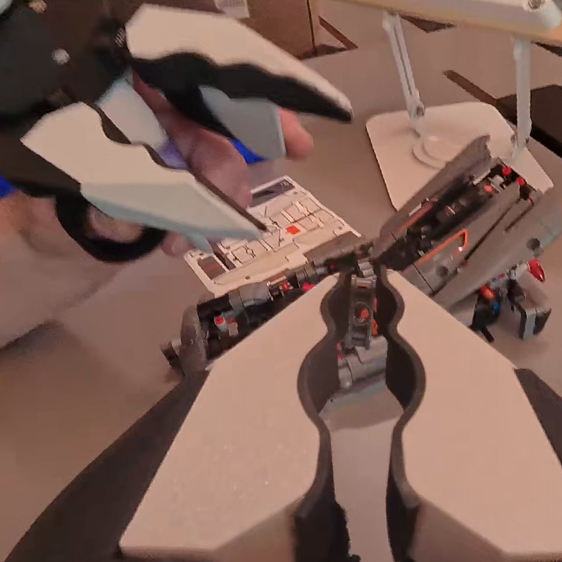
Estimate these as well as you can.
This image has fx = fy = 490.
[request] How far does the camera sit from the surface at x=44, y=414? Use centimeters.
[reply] 38.3 centimeters or so.
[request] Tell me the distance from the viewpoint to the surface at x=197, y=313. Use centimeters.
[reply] The depth is 36.5 centimeters.
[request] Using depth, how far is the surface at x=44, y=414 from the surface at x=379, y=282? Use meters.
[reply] 0.338 meters or so.
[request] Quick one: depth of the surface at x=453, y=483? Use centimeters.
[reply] Roughly 6.6 centimeters.
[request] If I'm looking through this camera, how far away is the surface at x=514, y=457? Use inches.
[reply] That's 2.7 inches.
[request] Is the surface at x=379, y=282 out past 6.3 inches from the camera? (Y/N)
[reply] N
